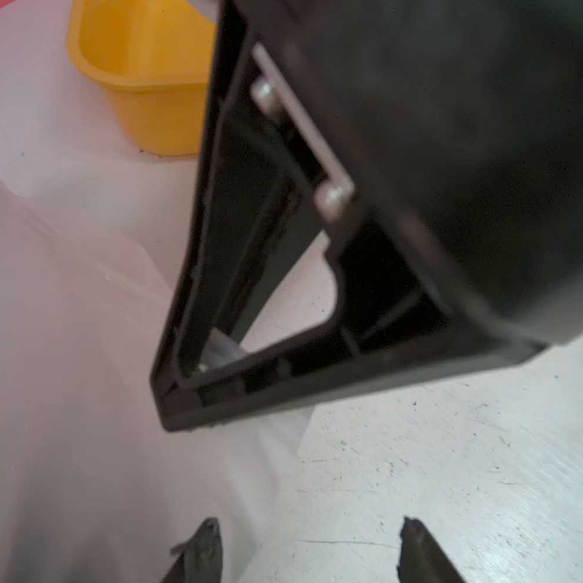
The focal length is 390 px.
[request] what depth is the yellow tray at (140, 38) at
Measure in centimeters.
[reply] 35.7 centimetres.
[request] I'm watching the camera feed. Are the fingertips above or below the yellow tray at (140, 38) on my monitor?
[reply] Below.
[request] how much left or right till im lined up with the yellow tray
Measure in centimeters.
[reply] Left 15.4 centimetres.
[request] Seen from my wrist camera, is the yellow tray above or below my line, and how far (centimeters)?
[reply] Up 14.0 centimetres.
